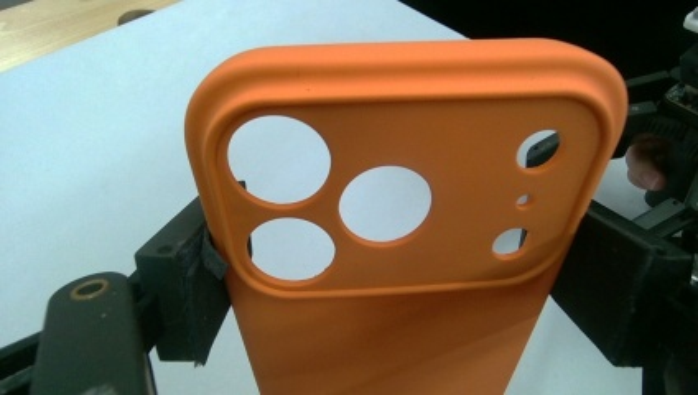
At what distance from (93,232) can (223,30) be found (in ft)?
0.758

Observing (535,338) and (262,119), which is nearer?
(535,338)

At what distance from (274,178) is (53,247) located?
0.449ft

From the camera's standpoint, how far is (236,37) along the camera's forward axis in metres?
0.346

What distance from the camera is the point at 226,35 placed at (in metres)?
0.345

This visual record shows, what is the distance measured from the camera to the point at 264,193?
10.03 inches

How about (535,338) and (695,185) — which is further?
(535,338)

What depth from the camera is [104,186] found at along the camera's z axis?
0.230 meters

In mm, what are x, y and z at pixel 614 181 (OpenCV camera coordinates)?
(262, -15, 347)

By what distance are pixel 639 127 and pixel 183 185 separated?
30.6 cm

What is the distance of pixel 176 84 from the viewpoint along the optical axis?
0.964 feet

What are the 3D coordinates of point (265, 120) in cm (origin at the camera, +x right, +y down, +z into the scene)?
(-6.7, -6.3, 29.5)

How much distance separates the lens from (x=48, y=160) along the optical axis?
0.232 metres

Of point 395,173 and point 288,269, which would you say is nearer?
point 288,269

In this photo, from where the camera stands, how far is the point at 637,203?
33.6 cm

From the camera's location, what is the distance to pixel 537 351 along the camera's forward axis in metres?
0.232

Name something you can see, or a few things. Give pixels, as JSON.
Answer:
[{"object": "orange phone case", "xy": [395, 247]}]

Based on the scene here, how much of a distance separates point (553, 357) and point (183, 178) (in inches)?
10.89
